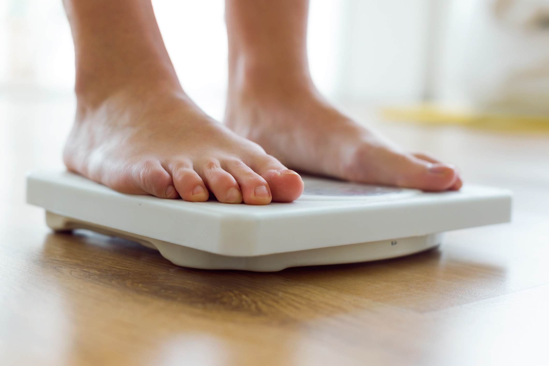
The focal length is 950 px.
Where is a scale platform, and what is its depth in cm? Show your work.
Pixel: (274, 223)
Edges: (27, 200), (507, 220)
Apparent size = sqrt((507 - 27)^2 + (220 - 200)^2) = 480 px
Actual size: about 33.1 cm
Depth = focal length * actual size / apparent size = 950 * 33.1 / 480 = 65.5 cm
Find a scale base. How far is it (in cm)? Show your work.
Pixel: (262, 260)
Edges: (48, 224), (438, 243)
Apparent size = sqrt((438 - 48)^2 + (243 - 224)^2) = 390 px
Actual size: about 26.8 cm
Depth = focal length * actual size / apparent size = 950 * 26.8 / 390 = 65.3 cm
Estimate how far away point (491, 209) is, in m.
0.727
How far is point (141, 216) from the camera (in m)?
0.648
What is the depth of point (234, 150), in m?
0.693
